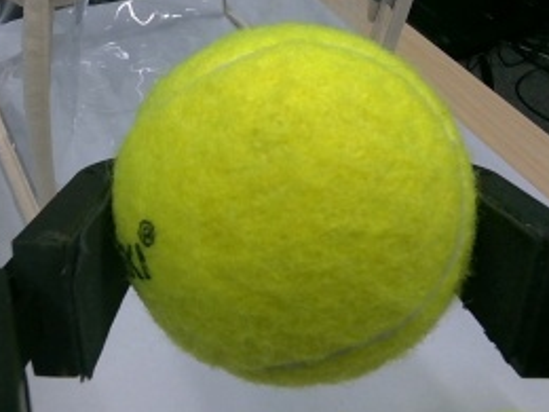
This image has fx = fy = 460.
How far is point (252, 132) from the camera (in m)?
0.06
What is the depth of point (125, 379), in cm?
23.8
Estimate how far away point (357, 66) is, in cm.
6.9
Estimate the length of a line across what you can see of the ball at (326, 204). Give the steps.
True size ≈ 5.9 cm
Edges: (112, 204), (476, 204)
Size in pixels = 476 − 112 = 364 px
